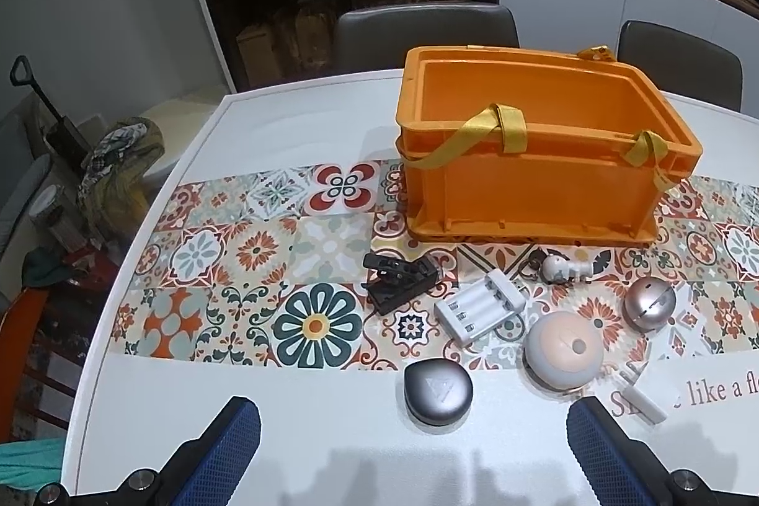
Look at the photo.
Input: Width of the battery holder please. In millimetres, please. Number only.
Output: 50
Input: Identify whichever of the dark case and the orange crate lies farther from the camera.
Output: orange crate
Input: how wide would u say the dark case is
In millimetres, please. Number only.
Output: 56
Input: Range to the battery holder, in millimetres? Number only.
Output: 354
